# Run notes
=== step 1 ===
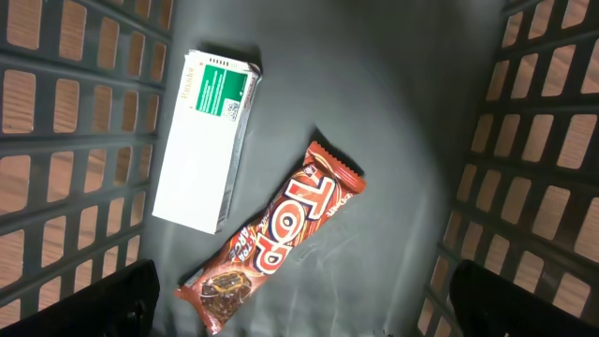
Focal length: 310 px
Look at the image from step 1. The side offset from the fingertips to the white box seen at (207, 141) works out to 7 cm to the left.
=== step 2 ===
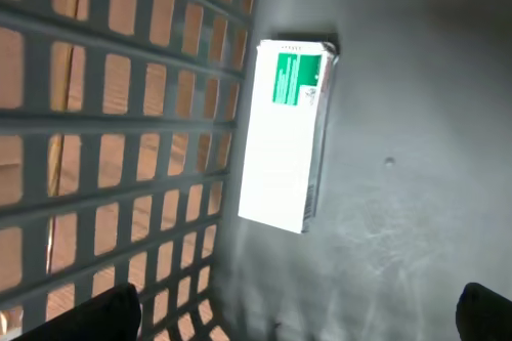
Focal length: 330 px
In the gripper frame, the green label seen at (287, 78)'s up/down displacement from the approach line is 4 cm up.
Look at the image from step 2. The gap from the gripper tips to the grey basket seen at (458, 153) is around 17 cm.
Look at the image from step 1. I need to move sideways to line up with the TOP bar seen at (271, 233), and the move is 2 cm to the left.
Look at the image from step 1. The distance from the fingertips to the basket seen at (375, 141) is 17 cm.
